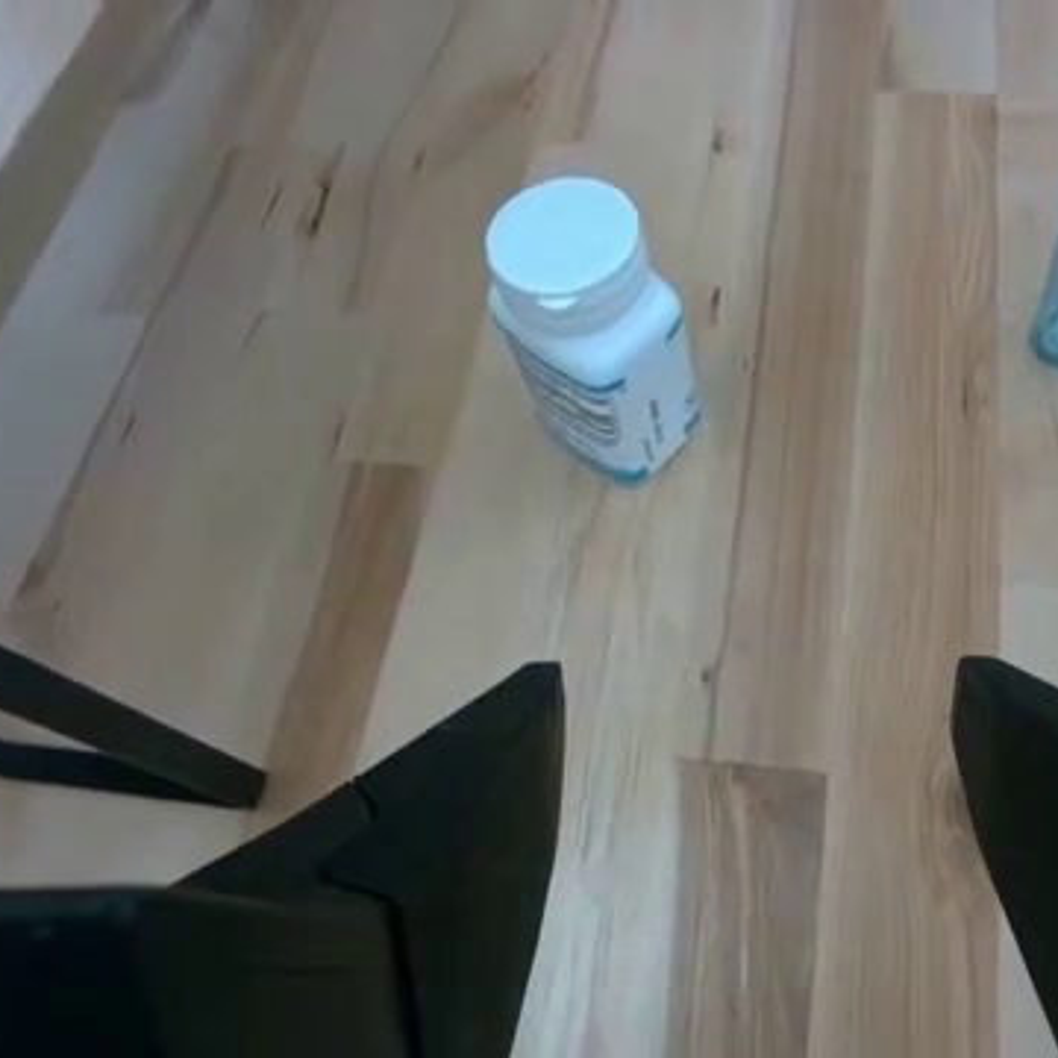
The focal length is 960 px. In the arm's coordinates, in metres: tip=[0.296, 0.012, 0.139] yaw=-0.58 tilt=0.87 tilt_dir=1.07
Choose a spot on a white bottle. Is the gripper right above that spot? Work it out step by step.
White bottle: pixel (589, 324)
Going straight down, the gripper lands at: (774, 905)
Gap right in the image ≈ -0.037 m
Gap up in the image ≈ 0.126 m
Image right, in the arm's axes = (cos(yaw), sin(yaw)) = (cos(-0.58), sin(-0.58)) = (0.836, -0.548)
Image up, in the arm's axes = (-sin(yaw), cos(yaw)) = (0.548, 0.836)
Move = gap right × image right + gap up × image up = -0.037 × (0.836, -0.548) + 0.126 × (0.548, 0.836) = (0.038, 0.126) m
New position = tip + move = (0.296, 0.012) + (0.038, 0.126) = (0.334, 0.138) m
Distance to move = √(0.038² + 0.126²) = 0.132 m
Lined up (within 0.02 m)? 0.132 ≥ 0.02, so no
